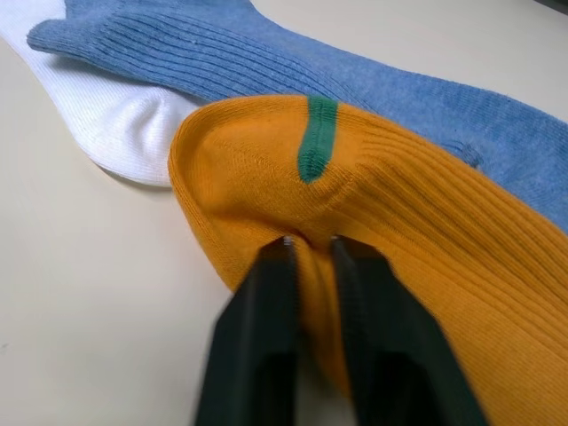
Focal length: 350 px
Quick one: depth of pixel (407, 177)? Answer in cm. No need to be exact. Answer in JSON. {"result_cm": 9}
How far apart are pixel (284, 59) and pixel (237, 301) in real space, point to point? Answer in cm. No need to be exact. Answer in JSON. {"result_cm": 9}
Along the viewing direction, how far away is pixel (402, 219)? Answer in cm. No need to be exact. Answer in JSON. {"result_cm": 10}
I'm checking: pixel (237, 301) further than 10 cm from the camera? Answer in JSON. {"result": false}
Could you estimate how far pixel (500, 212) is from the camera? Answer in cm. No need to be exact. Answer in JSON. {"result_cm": 9}
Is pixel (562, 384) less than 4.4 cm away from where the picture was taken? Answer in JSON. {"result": false}
